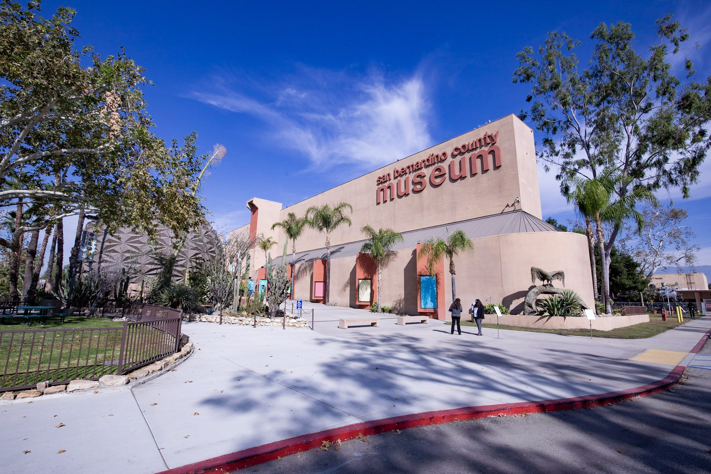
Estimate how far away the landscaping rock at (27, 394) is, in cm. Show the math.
Edge pixels: (16, 395), (42, 393)
Real span ≈ 40.0 cm
Apparent span = sqrt((42 - 16)^2 + (395 - 393)^2) = 26 px
Focal length ≈ 340 px
Distance = focal length * real span / apparent span = 340 * 40.0 / 26 = 523.1 cm
